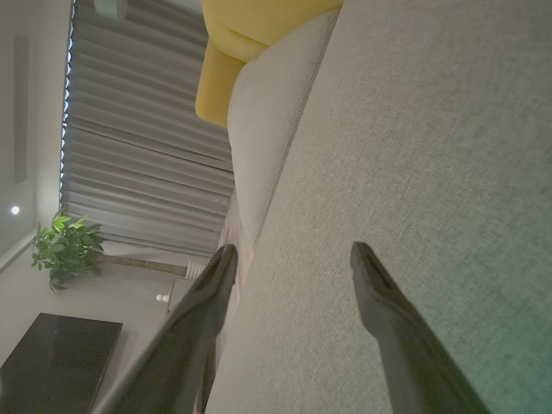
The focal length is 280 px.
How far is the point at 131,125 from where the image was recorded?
3461 mm

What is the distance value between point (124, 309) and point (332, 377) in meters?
3.38

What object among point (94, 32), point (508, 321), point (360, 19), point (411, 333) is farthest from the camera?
point (94, 32)

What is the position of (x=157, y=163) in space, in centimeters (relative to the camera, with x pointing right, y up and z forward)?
(-147.2, 54.3, 365.7)

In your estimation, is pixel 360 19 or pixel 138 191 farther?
pixel 138 191

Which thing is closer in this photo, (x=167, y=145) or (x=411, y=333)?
(x=411, y=333)

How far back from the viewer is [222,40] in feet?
5.93

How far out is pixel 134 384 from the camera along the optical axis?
0.194 ft

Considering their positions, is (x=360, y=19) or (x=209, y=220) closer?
(x=360, y=19)

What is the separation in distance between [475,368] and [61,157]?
4297 millimetres

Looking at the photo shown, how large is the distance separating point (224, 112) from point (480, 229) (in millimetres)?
2829

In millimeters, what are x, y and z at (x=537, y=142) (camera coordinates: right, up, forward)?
(96, 24, 99)

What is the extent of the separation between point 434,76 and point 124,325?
3.33 m

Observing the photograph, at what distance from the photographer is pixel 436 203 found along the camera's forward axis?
132mm

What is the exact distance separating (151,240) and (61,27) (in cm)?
255.0

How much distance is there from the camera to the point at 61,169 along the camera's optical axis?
3.52m

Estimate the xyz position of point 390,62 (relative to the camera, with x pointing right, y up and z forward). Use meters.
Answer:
(0.079, 0.100, 0.199)

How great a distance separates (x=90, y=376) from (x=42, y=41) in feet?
10.77

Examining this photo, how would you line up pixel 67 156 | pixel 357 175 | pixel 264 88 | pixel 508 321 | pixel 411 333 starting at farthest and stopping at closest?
pixel 67 156, pixel 264 88, pixel 357 175, pixel 508 321, pixel 411 333

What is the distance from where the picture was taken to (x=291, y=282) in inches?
9.97

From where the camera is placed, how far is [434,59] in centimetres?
15.8

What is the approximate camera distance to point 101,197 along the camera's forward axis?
3.72m

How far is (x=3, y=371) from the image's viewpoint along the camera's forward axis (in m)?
2.04
